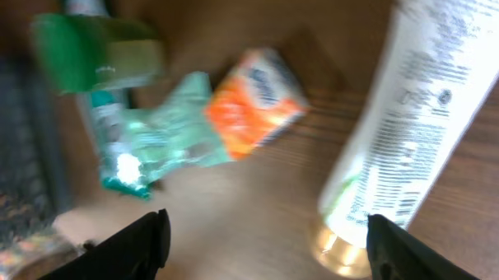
Prompt: Should a hand pushing the tube toward the gripper rest on its right side, camera's view?
Response: yes

Prompt: To reach the packet at <258, 102> starting at the tube, which would be the wrong way to move in the image, left or right?
Response: right

Prompt: Suppose a radar at the camera lens pinged once. Would the echo off the packet at <258, 102> arrive after the echo off the tube?
Response: yes

